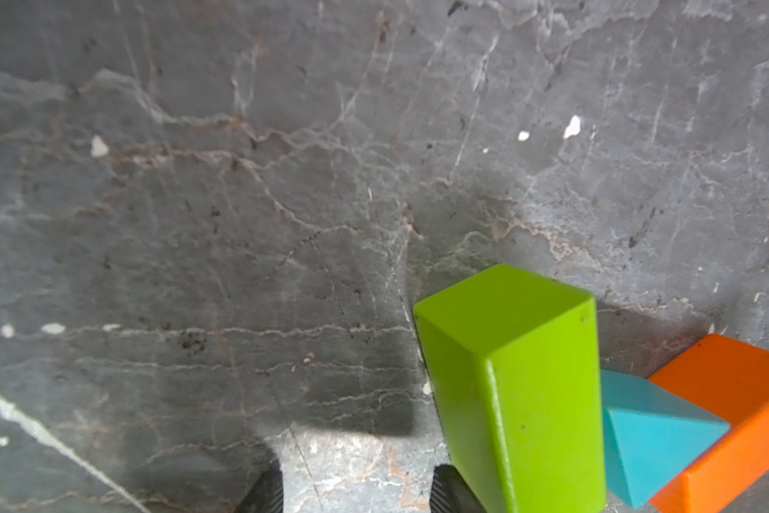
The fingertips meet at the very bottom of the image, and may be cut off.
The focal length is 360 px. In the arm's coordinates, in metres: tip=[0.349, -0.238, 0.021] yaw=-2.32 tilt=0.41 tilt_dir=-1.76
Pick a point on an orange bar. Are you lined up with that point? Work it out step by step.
Orange bar: pixel (748, 384)
Where the gripper would land: (351, 480)
Gap right in the picture ≈ 0.123 m
Gap up in the picture ≈ 0.017 m
Picture right, in the arm's axes = (cos(yaw), sin(yaw)) = (cos(-2.32), sin(-2.32)) = (-0.681, -0.732)
Picture up, in the arm's axes = (-sin(yaw), cos(yaw)) = (0.732, -0.681)
Move = gap right × picture right + gap up × picture up = 0.123 × (-0.681, -0.732) + 0.017 × (0.732, -0.681) = (-0.071, -0.102) m
Target = tip + move = (0.349, -0.238) + (-0.071, -0.102) = (0.278, -0.340) m
Distance to move = √((-0.071)² + (-0.102)²) = 0.124 m
Lined up (within 0.02 m)? 0.124 ≥ 0.02, so no
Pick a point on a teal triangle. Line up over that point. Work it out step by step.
Teal triangle: pixel (659, 431)
Where the gripper would land: (351, 480)
Gap right in the picture ≈ 0.071 m
Gap up in the picture ≈ 0.019 m
Picture right, in the arm's axes = (cos(yaw), sin(yaw)) = (cos(-2.32), sin(-2.32)) = (-0.681, -0.732)
Picture up, in the arm's axes = (-sin(yaw), cos(yaw)) = (0.732, -0.681)
Move = gap right × picture right + gap up × picture up = 0.071 × (-0.681, -0.732) + 0.019 × (0.732, -0.681) = (-0.034, -0.065) m
Target = tip + move = (0.349, -0.238) + (-0.034, -0.065) = (0.315, -0.303) m
Distance to move = √((-0.034)² + (-0.065)²) = 0.073 m
Already lined up (within 0.02 m)? 0.073 ≥ 0.02, so no
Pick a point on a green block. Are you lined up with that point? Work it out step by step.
Green block: pixel (506, 328)
Where the gripper would land: (351, 480)
Gap right in the picture ≈ 0.024 m
Gap up in the picture ≈ 0.049 m
Picture right, in the arm's axes = (cos(yaw), sin(yaw)) = (cos(-2.32), sin(-2.32)) = (-0.681, -0.732)
Picture up, in the arm's axes = (-sin(yaw), cos(yaw)) = (0.732, -0.681)
Move = gap right × picture right + gap up × picture up = 0.024 × (-0.681, -0.732) + 0.049 × (0.732, -0.681) = (0.020, -0.051) m
Target = tip + move = (0.349, -0.238) + (0.020, -0.051) = (0.369, -0.289) m
Distance to move = √(0.020² + (-0.051)²) = 0.055 m
Lined up (within 0.02 m)? 0.055 ≥ 0.02, so no
